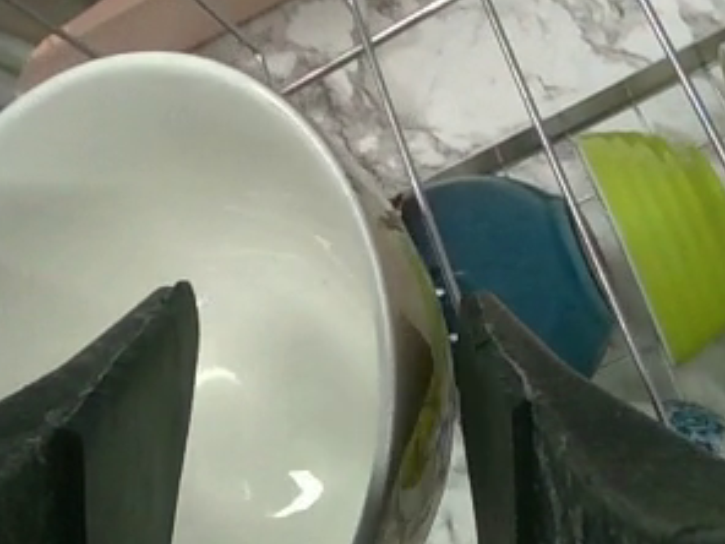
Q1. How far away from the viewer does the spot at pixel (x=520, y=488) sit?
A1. 89 millimeters.

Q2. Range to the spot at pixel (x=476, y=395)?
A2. 122 millimeters.

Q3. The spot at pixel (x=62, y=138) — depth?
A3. 180 millimeters.

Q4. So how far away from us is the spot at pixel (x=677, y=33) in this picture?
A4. 532 millimeters.

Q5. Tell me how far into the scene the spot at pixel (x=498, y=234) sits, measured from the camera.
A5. 416 millimeters.

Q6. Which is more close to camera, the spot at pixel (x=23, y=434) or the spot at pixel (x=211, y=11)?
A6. The spot at pixel (x=23, y=434).

